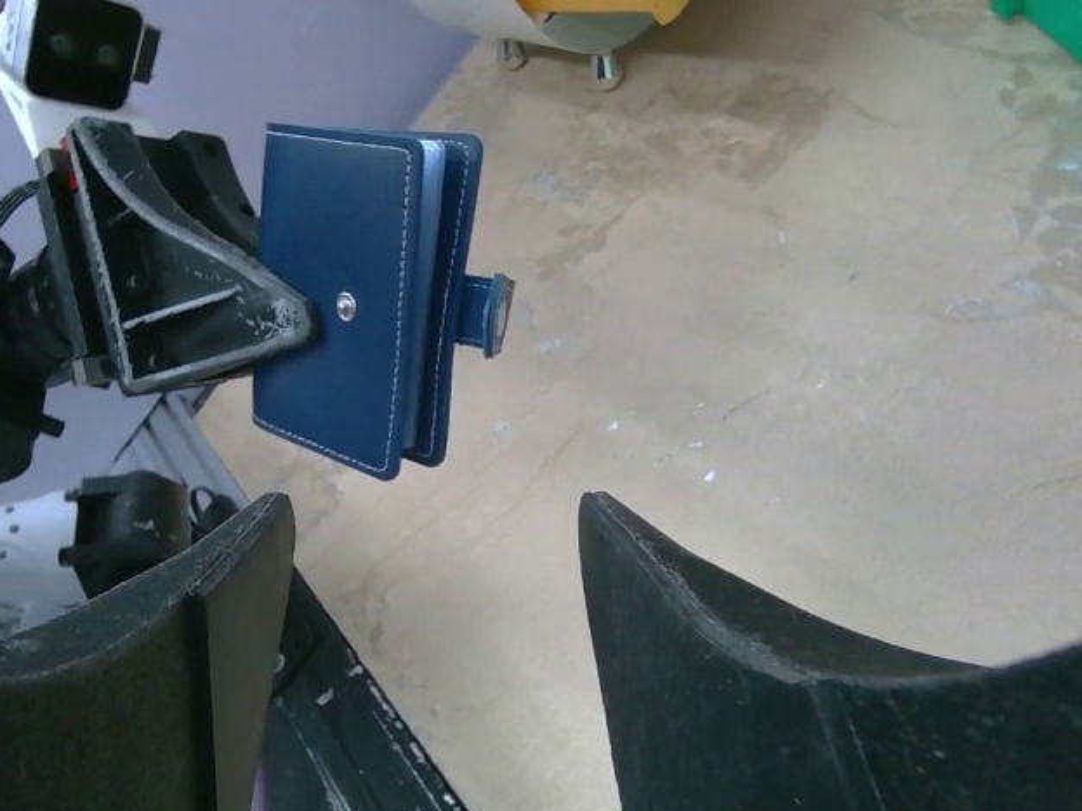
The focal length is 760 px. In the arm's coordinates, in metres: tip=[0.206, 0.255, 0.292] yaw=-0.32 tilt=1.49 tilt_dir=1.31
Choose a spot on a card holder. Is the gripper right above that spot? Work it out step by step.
Card holder: at (370, 191)
Where the gripper would land: (798, 732)
Error right in the picture: about -0.024 m
Error up in the picture: about 0.109 m
Picture right, in the arm's axes = (cos(yaw), sin(yaw)) = (cos(-0.32), sin(-0.32)) = (0.949, -0.315)
Picture up, in the arm's axes = (-sin(yaw), cos(yaw)) = (0.315, 0.949)
Move = error right * picture right + error up * picture up = -0.024 * (0.949, -0.315) + 0.109 * (0.315, 0.949) = (0.012, 0.111) m
New position = tip + move = (0.206, 0.255) + (0.012, 0.111) = (0.218, 0.366) m
Length of the move = sqrt(0.012^2 + 0.111^2) = 0.112 m
Lined up (within 0.02 m)? 0.112 >= 0.02, so no
